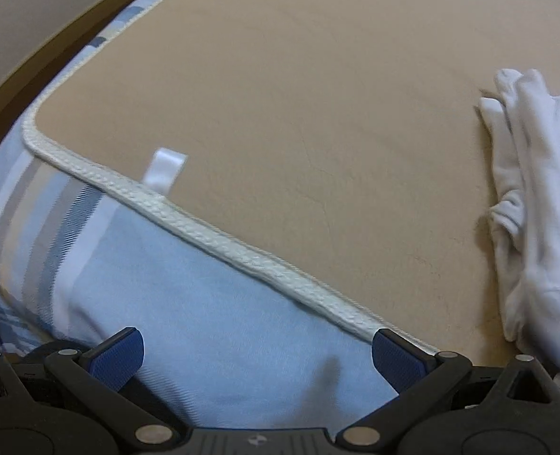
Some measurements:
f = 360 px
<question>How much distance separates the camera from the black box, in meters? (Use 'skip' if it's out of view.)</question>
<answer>skip</answer>
<question>I want to know how far the point at (279,364) is from the camera. Report lengths in meters.</question>
<answer>0.184 m.</answer>
<question>What's the depth to the blue striped bed cover at (81,271), in meters? (Use 'skip' if it's out of view.)</question>
<answer>0.193 m.</answer>
<question>How far into the scene is the tan mat at (294,95), counting from the camera, in meters? (Use 'skip' if it's out of view.)</question>
<answer>0.265 m.</answer>
<question>Is it the point at (110,285) or the white tag that's farther from the camera? (Use 'skip' if it's out of view.)</question>
<answer>The white tag.</answer>
